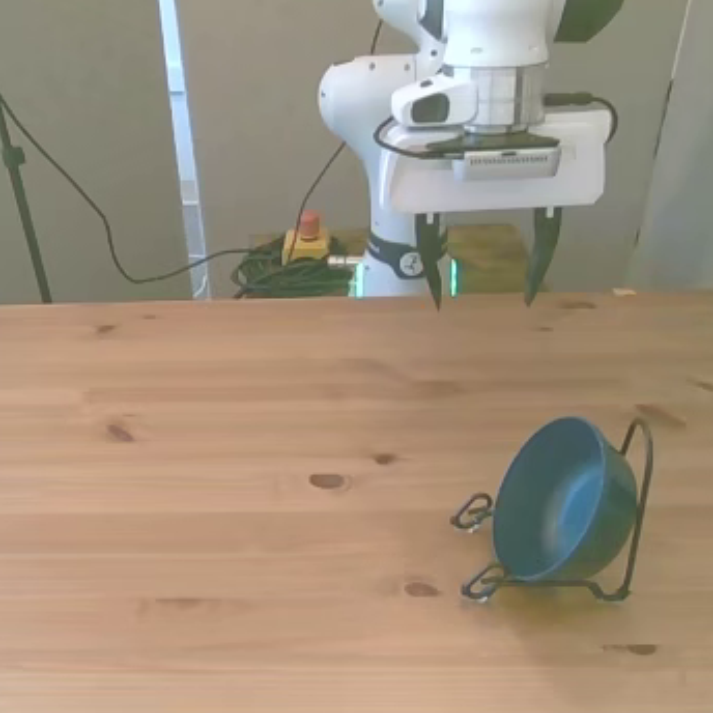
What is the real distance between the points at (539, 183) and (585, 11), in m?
0.152
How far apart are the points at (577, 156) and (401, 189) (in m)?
0.153
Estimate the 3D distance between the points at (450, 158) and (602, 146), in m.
0.128
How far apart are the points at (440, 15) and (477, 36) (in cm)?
6.1
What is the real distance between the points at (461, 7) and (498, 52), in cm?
4.6
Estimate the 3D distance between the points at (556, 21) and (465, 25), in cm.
12.1
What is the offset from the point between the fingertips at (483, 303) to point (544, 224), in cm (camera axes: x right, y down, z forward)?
4.3, -6.8, -4.9
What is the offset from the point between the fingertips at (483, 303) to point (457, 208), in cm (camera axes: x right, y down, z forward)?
-3.9, -8.1, -6.1
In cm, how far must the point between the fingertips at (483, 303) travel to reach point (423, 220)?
10.9
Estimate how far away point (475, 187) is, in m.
0.717
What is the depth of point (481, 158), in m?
0.708
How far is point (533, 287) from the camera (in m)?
0.767
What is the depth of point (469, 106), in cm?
66.5
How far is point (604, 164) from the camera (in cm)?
70.6
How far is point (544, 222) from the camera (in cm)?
73.8
